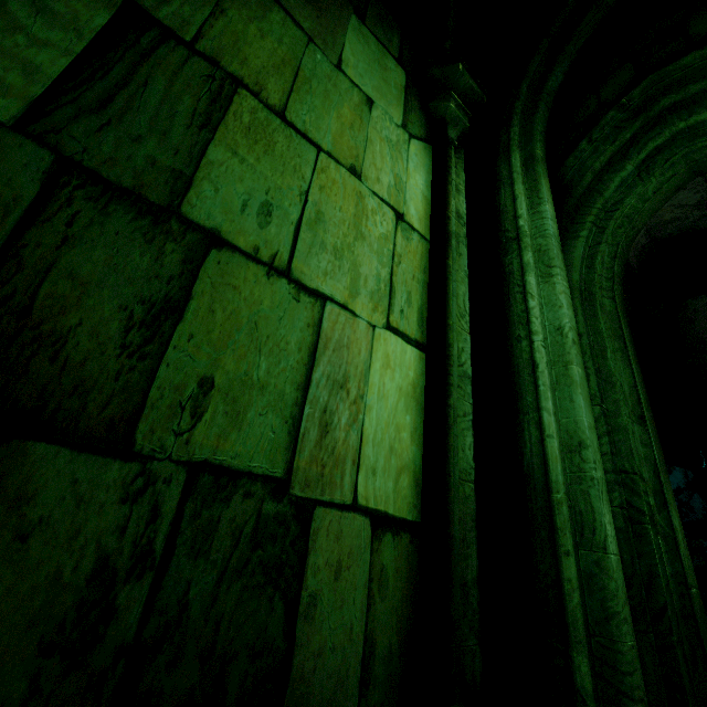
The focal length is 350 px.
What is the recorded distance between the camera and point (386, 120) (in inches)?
80.0

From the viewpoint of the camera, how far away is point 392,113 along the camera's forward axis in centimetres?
211

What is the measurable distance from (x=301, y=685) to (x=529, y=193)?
2742mm

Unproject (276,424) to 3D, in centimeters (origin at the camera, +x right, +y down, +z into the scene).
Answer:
(-23, 22, 107)

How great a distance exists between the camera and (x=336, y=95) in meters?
1.78

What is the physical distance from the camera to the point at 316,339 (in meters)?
1.26

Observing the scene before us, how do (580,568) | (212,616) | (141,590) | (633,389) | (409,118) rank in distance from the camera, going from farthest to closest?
(409,118)
(633,389)
(580,568)
(212,616)
(141,590)

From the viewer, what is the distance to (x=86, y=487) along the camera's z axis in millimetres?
753

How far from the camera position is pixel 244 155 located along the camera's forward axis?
4.23 ft

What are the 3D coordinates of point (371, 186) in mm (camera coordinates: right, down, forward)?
(91, -831, 1756)

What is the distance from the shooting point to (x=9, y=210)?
0.80 meters

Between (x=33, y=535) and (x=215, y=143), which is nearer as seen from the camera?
(x=33, y=535)

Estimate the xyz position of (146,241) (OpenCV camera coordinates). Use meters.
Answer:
(-0.57, -0.31, 0.98)

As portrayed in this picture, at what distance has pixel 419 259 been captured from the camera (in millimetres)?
1846

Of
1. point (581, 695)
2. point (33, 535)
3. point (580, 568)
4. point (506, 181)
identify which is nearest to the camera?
point (33, 535)

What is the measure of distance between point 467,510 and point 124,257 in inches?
58.9

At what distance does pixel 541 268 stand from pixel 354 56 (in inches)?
63.8

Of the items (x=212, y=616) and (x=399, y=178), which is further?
(x=399, y=178)

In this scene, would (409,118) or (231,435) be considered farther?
(409,118)

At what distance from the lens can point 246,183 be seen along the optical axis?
4.13ft

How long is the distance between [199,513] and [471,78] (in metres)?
3.00

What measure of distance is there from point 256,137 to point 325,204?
0.35 meters

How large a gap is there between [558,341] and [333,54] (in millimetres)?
1919
